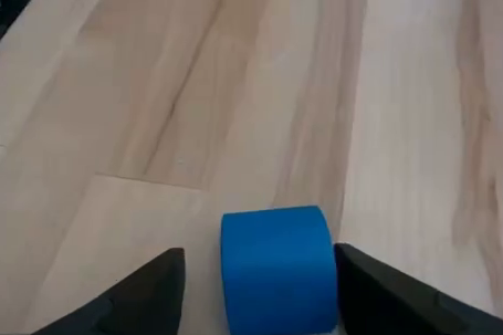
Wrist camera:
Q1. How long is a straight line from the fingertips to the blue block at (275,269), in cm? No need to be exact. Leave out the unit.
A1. 2

